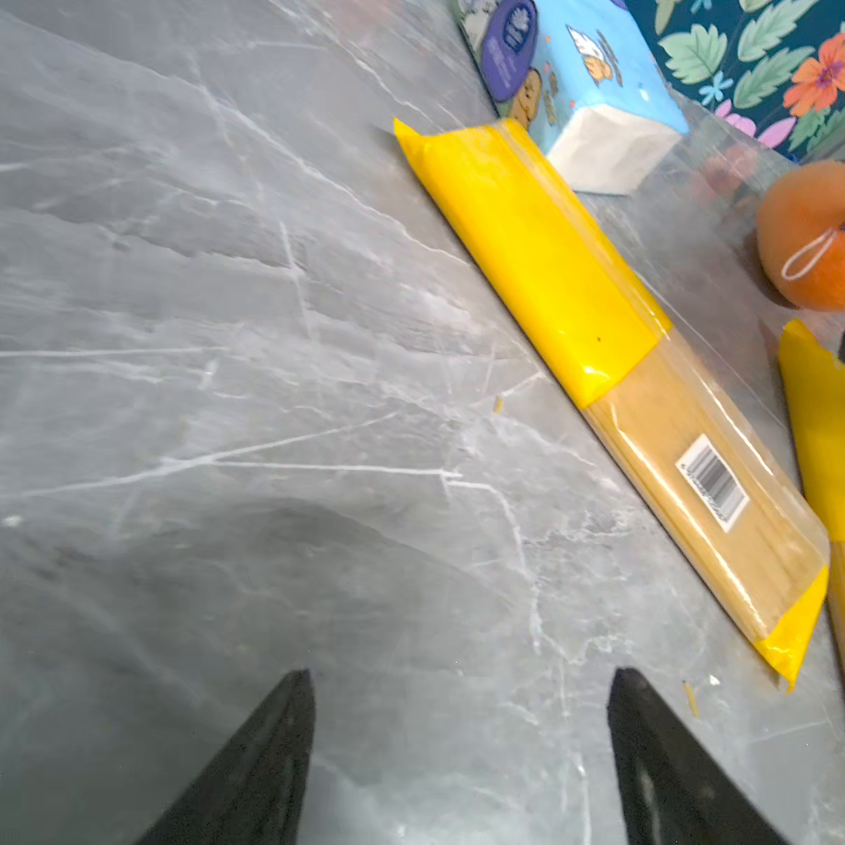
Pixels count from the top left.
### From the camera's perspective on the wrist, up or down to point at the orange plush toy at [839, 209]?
In the picture, up.

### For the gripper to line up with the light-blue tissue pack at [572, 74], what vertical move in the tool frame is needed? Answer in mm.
132 mm up in the wrist view.

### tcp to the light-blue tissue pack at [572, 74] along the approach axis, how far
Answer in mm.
It's 236 mm.

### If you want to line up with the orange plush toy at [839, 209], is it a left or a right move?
Right.

